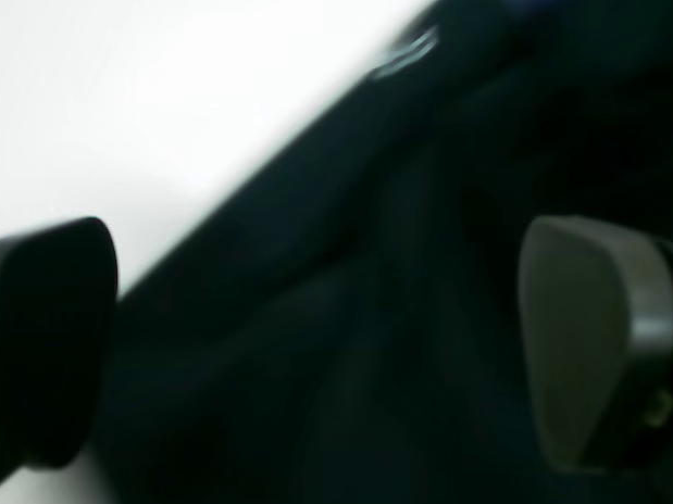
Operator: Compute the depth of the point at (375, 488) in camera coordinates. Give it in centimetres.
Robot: 21.0 centimetres
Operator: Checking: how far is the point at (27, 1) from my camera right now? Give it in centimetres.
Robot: 21.4 centimetres
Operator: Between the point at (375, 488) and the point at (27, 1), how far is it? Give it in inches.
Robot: 8.4 inches
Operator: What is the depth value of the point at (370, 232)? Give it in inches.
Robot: 8.0 inches
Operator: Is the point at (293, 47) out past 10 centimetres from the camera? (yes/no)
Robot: yes
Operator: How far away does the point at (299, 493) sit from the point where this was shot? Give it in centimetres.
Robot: 21.2 centimetres
